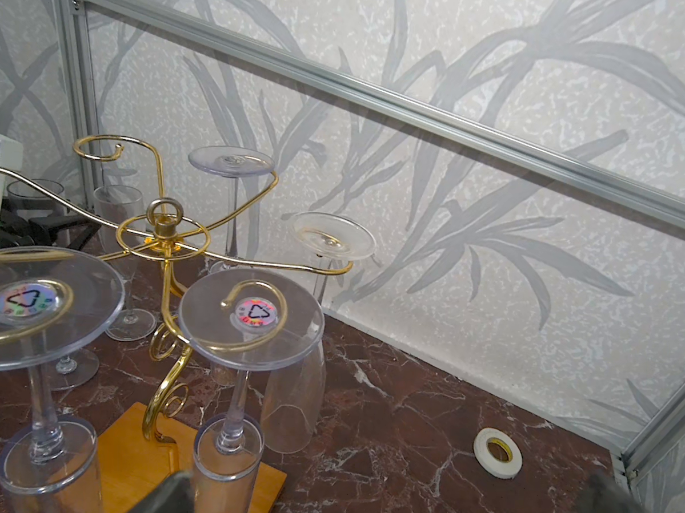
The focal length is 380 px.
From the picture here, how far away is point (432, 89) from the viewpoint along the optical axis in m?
0.574

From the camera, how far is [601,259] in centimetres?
55.5

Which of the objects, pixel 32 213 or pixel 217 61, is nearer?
pixel 32 213

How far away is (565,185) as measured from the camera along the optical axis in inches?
21.30

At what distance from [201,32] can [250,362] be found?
0.641 metres

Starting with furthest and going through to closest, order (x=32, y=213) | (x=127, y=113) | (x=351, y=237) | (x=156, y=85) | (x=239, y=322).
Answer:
(x=127, y=113) > (x=156, y=85) > (x=32, y=213) > (x=351, y=237) > (x=239, y=322)

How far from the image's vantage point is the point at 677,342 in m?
0.548

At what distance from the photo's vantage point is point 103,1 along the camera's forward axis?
2.379 ft

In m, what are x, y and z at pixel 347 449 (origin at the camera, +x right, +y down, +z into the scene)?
(0.008, 0.252, 0.529)

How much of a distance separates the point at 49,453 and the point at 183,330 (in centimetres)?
12.2

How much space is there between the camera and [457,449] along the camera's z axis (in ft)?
1.835

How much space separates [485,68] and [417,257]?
0.984 ft

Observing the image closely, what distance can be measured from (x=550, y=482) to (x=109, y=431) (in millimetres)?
601

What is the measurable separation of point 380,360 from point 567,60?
1.686ft

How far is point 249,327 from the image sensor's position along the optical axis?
19.8 cm

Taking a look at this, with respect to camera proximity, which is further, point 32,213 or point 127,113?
point 127,113

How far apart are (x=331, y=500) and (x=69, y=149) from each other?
833 millimetres

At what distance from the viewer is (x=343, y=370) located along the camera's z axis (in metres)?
0.646

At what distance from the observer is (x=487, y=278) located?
64.4 centimetres

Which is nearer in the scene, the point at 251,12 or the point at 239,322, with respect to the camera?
the point at 239,322

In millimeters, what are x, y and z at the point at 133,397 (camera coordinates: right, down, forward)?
(-276, 179, 544)

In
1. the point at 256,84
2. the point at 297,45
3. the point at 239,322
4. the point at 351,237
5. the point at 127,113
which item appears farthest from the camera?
the point at 127,113

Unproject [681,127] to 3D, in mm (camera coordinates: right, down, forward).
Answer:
(439, -156, 459)
